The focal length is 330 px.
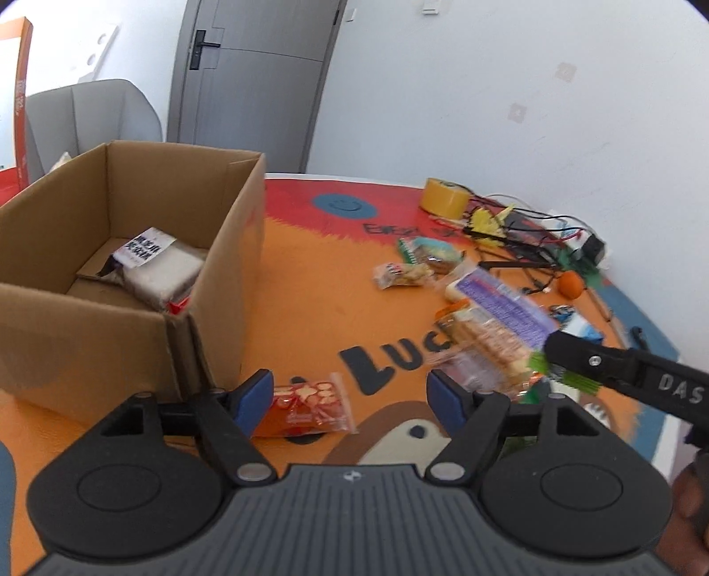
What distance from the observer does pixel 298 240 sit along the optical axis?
34.5cm

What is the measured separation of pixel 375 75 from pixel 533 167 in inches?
35.73

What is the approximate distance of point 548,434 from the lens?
0.222 feet

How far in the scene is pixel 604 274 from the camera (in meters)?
0.59

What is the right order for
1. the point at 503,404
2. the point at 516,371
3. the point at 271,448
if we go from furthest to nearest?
the point at 516,371
the point at 271,448
the point at 503,404

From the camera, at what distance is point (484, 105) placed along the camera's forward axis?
808 millimetres

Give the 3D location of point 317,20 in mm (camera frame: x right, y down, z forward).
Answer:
(-185, -1550, 1353)

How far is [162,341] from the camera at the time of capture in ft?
0.27

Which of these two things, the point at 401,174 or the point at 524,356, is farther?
the point at 401,174

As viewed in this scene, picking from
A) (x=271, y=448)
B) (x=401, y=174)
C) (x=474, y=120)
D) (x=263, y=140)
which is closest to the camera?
(x=271, y=448)

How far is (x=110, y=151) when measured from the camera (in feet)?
0.71

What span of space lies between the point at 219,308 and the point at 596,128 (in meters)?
0.85

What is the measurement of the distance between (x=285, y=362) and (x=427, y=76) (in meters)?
1.18

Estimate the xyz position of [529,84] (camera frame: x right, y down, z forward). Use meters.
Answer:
(0.484, -0.576, 0.659)

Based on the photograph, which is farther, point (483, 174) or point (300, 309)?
point (483, 174)

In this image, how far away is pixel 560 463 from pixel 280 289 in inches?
9.57

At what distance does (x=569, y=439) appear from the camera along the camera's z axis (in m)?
0.06

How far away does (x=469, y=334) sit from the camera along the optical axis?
0.25m

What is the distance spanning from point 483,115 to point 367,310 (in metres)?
0.87

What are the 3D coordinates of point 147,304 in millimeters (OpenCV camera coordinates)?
(-140, 5, 195)

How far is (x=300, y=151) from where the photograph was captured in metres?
1.88

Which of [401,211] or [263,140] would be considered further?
[263,140]

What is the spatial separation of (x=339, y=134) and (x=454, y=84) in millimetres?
791
